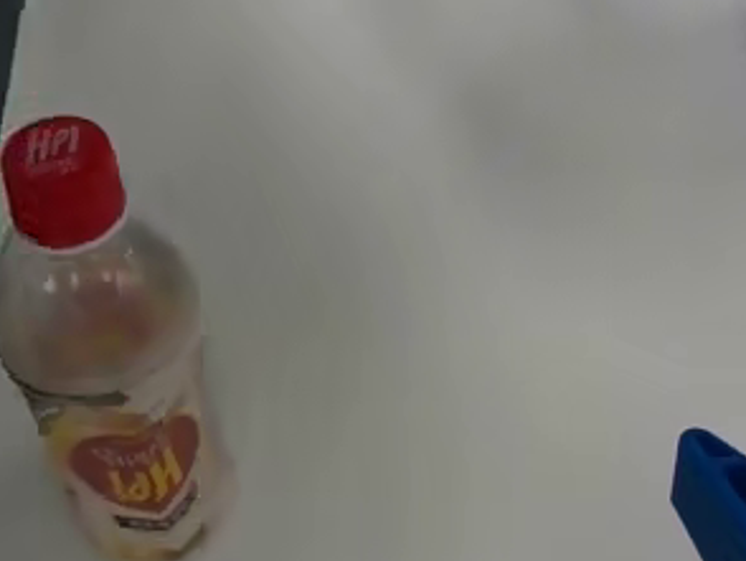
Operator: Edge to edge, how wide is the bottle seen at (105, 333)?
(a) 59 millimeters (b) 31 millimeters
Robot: a
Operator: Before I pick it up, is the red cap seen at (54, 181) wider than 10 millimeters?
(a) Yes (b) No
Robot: a
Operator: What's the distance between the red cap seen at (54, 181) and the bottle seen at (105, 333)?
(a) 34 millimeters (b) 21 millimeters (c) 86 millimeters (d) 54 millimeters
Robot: d
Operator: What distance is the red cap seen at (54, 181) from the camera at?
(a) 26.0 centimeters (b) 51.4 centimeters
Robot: a
